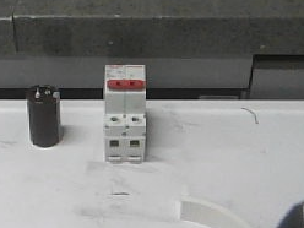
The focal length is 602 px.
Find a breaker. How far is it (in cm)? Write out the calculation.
Location: (123, 112)
Edges: (124, 65), (124, 161)
Span in the image = 161 − 65 = 96 px
True span ≈ 8.3 cm
Distance = focal length × true span / span in the image = 602 × 8.3 / 96 = 52.0 cm
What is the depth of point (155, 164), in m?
0.528
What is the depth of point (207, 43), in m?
0.556
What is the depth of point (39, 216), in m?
0.484
